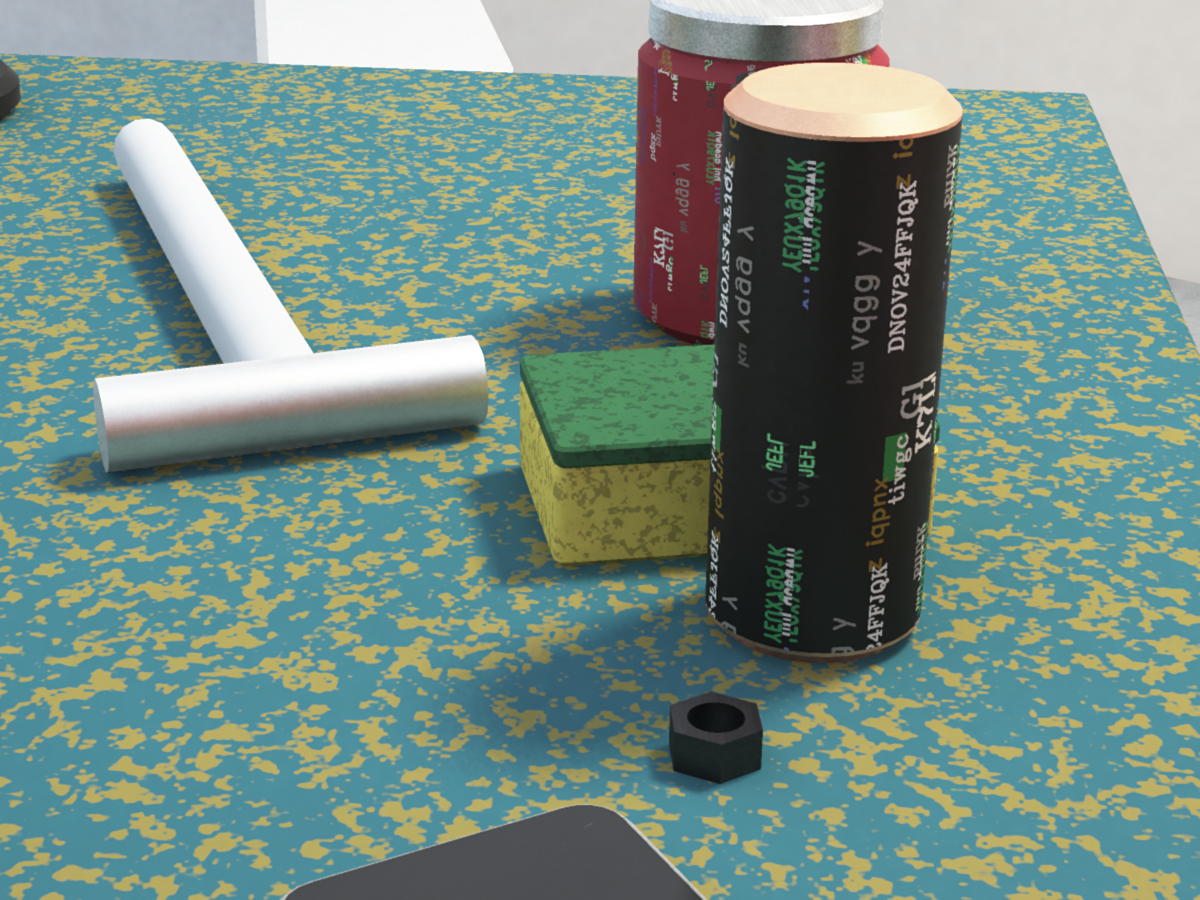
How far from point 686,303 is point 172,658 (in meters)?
0.243

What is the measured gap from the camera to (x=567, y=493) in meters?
0.537

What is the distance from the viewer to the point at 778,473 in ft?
1.580

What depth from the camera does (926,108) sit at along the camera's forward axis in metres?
0.454

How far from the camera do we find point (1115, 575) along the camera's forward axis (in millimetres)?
547

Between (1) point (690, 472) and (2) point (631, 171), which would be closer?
(1) point (690, 472)

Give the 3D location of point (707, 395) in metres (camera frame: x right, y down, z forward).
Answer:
(0.029, -0.015, 0.565)

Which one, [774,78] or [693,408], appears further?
[693,408]

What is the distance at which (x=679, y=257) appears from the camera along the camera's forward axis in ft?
2.226

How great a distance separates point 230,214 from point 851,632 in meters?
0.401

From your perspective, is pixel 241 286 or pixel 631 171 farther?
pixel 631 171

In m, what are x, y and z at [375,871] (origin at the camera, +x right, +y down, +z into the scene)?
(-0.044, 0.082, 0.410)

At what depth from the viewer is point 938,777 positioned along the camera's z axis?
18.03 inches

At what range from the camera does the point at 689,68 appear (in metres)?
0.655

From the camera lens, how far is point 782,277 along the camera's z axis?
1.519 ft

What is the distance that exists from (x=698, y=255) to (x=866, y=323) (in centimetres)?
21.4

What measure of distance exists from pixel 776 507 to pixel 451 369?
6.20 inches

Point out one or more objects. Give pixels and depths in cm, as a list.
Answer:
- hammer [260,349]: 62.0 cm
- nut [715,737]: 45.3 cm
